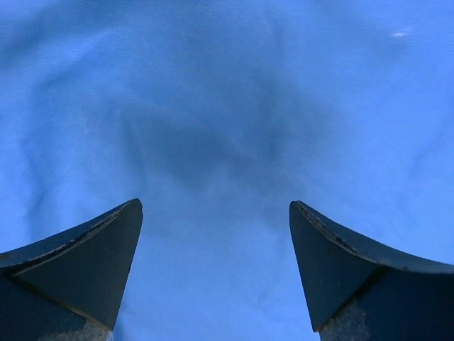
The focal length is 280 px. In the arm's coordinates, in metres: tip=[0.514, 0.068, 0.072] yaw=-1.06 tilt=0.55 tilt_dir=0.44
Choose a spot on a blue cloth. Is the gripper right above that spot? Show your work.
Blue cloth: at (216, 111)
Going straight down, the gripper lands at: (216, 173)
Gap right in the picture ≈ 0.000 m
Gap up in the picture ≈ 0.043 m
Picture right, in the arm's axes = (cos(yaw), sin(yaw)) = (cos(-1.06), sin(-1.06)) = (0.489, -0.872)
Picture up, in the arm's axes = (-sin(yaw), cos(yaw)) = (0.872, 0.489)
Move = gap right × picture right + gap up × picture up = 0.000 × (0.489, -0.872) + 0.043 × (0.872, 0.489) = (0.037, 0.021) m
Target = tip + move = (0.514, 0.068) + (0.037, 0.021) = (0.551, 0.089) m
Length of the move = √(0.037² + 0.021²) = 0.043 m
Lined up (within 0.02 m)? 0.043 ≥ 0.02, so no
